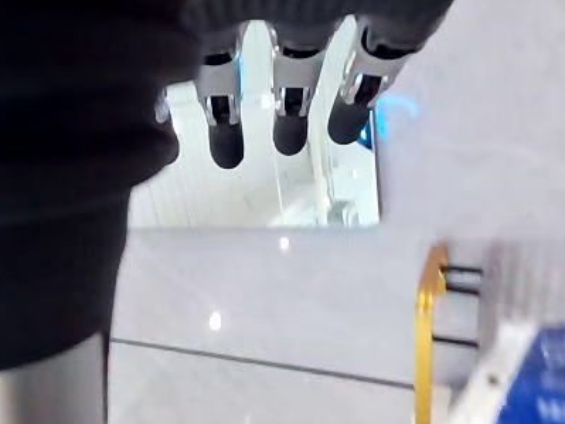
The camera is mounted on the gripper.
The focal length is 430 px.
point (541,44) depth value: 0.40 m
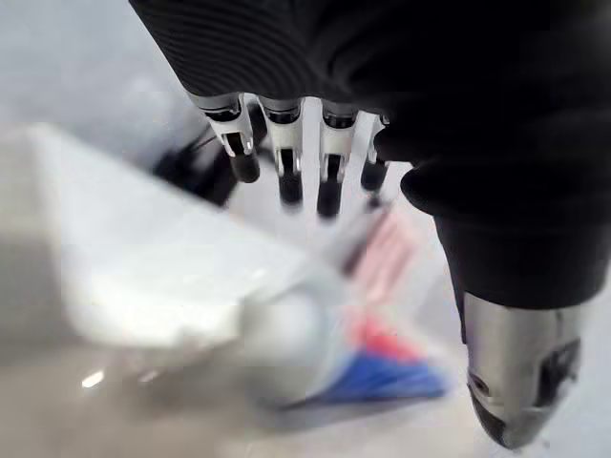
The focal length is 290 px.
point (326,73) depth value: 0.07 m
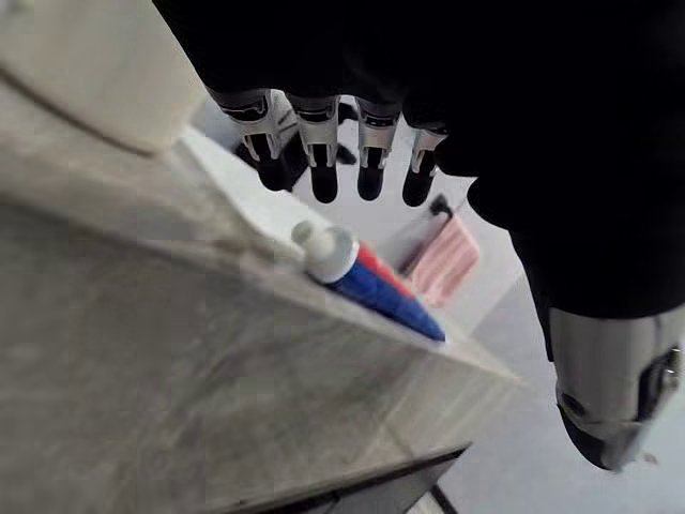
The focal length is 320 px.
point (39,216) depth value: 0.08 m
